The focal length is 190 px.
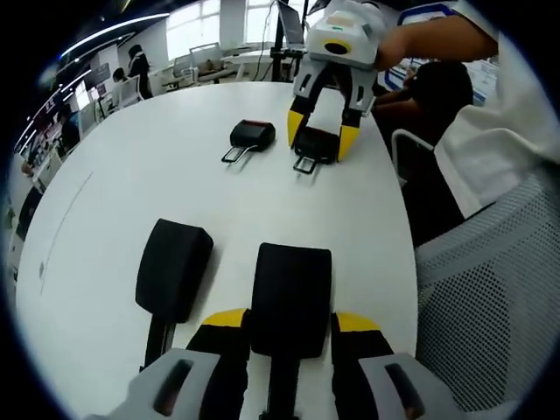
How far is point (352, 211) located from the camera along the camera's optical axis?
180mm

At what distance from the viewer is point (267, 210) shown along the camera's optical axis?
17.2 centimetres

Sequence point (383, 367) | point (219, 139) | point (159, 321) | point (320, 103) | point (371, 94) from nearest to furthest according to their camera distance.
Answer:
point (383, 367)
point (159, 321)
point (371, 94)
point (219, 139)
point (320, 103)

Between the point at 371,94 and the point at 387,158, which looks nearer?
the point at 371,94

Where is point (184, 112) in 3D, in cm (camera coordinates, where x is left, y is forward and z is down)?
(22.8, 31.2, -24.6)

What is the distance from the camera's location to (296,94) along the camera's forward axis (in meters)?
0.190

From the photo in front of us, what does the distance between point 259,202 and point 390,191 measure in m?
0.160

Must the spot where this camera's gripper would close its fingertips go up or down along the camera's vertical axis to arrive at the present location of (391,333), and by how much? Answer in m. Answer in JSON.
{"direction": "down", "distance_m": 0.034}

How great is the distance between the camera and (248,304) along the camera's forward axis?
12.5cm

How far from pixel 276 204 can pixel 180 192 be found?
0.108 meters

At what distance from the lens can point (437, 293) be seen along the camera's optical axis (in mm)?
123

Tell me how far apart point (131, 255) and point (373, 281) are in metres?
0.226

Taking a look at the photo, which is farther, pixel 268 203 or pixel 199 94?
pixel 199 94

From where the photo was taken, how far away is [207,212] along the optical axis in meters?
0.166

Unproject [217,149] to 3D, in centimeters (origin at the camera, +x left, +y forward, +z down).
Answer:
(9.3, 22.3, -9.9)

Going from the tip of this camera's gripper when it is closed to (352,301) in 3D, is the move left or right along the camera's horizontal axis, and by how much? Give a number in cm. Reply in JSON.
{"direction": "right", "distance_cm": 4.8}

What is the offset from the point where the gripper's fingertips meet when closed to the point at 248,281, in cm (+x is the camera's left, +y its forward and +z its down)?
(3.2, 1.9, -1.4)

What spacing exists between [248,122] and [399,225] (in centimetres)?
22.4

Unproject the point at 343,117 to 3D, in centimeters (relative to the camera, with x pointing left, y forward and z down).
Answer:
(-6.8, 18.9, -12.6)

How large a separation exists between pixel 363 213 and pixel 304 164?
0.294 ft

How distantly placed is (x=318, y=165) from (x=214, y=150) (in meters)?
0.137

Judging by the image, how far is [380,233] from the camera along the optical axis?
0.168m

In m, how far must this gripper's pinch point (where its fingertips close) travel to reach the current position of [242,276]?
0.046

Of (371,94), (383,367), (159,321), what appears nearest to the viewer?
(383,367)

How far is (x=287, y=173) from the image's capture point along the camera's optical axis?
20.2cm

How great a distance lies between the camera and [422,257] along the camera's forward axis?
0.150m
